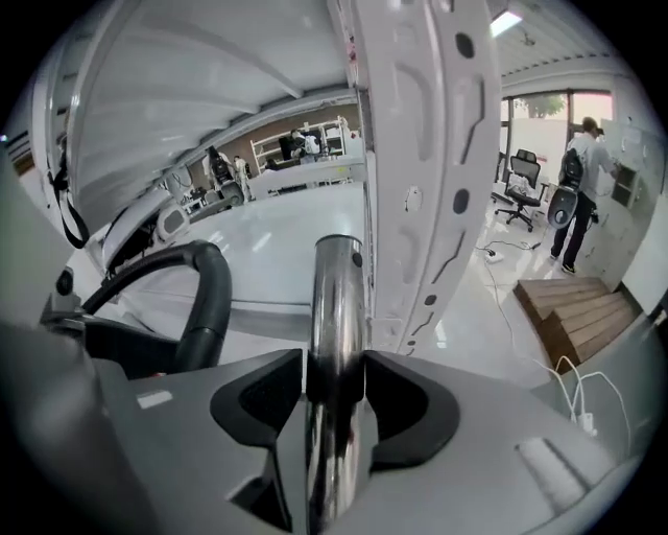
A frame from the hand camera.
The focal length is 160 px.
| the chrome wand near (336, 315)/the white column near (418, 158) closer to camera | white column |
| camera-nearest of point (190, 275) and point (401, 311) | point (401, 311) |
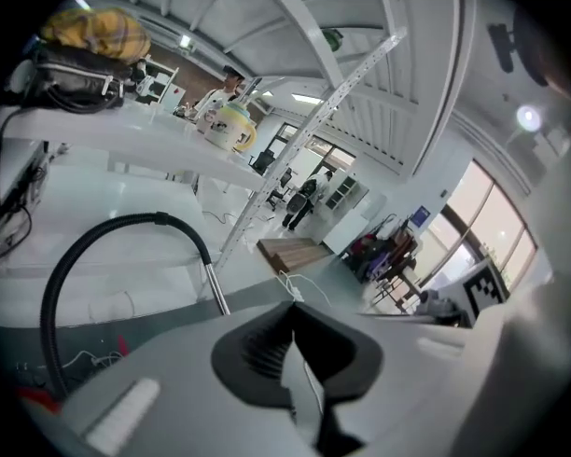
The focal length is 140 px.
| point (365, 134)/point (214, 274) closer to camera | point (214, 274) |
| camera-nearest of the wand near (215, 293) and point (216, 182) | wand near (215, 293) |
